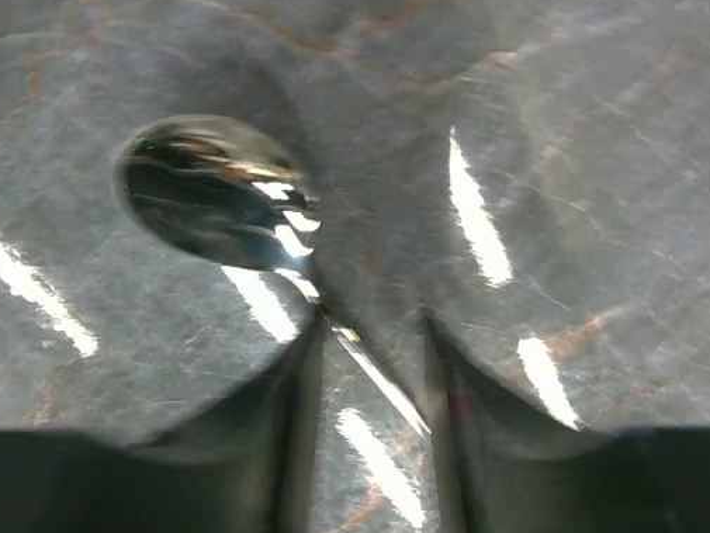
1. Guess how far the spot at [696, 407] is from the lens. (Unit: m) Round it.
~0.17 m.
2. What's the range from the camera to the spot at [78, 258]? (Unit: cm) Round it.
~14 cm.
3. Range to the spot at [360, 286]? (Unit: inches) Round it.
~6 in.
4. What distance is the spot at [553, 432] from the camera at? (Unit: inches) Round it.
~3 in.
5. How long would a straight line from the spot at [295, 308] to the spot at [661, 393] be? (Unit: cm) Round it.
~12 cm.
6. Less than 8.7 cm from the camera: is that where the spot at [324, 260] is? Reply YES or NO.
NO.
